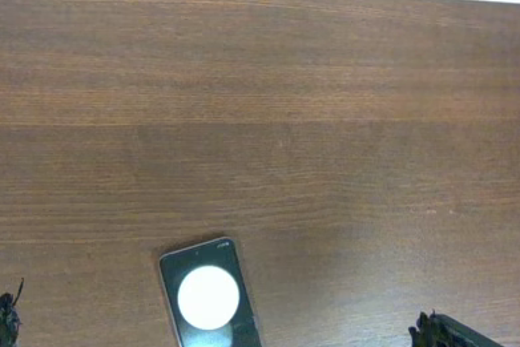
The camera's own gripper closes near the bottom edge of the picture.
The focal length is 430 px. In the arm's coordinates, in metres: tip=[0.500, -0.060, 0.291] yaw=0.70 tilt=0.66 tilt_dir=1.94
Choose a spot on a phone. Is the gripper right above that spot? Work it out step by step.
Phone: at (213, 315)
Where the gripper would land: (140, 271)
Gap right in the image ≈ 0.067 m
Gap up in the image ≈ -0.039 m
Image right, in the arm's axes = (cos(yaw), sin(yaw)) = (cos(0.70), sin(0.70)) = (0.765, 0.644)
Image up, in the arm's axes = (-sin(yaw), cos(yaw)) = (-0.644, 0.765)
Move = gap right × image right + gap up × image up = 0.067 × (0.765, 0.644) + (-0.039) × (-0.644, 0.765) = (0.076, 0.013) m
Target = tip + move = (0.500, -0.060) + (0.076, 0.013) = (0.576, -0.047) m
Distance to move = √(0.076² + 0.013²) = 0.077 m
Lined up (within 0.02 m)? 0.077 ≥ 0.02, so no
